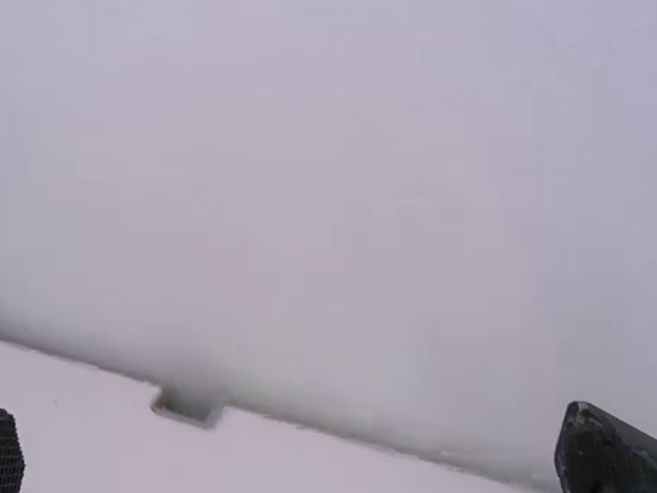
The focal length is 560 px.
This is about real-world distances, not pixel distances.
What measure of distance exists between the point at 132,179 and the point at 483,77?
0.286 m

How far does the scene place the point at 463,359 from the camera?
0.457 meters

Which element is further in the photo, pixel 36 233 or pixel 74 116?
pixel 36 233

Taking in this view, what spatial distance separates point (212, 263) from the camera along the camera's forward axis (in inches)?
18.86

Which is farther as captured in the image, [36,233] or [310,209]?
[36,233]

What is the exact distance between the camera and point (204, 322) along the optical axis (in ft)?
1.690

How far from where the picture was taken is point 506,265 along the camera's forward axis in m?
0.409

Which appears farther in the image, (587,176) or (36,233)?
(36,233)

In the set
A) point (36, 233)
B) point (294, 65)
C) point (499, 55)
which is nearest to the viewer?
point (499, 55)

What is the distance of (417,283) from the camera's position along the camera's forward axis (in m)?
0.435

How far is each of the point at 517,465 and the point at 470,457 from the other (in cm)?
3.8

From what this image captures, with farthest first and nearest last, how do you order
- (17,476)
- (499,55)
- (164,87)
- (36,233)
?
(36,233)
(164,87)
(499,55)
(17,476)

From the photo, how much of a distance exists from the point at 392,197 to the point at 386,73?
3.45 inches

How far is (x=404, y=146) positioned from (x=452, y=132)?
3.2cm

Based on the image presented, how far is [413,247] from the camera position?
1.384 feet

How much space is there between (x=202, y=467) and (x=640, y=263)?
0.368m

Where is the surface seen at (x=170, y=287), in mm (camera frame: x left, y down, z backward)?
(145, 38, -506)

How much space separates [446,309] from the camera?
1.443ft

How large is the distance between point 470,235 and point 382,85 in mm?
122

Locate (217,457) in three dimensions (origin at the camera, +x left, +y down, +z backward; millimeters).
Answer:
(96, 182, -479)

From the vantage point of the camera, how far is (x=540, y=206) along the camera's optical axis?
383 millimetres

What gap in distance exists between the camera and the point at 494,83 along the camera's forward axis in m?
0.356

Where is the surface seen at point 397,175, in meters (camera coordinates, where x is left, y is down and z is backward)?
(-0.048, -0.050, -0.398)
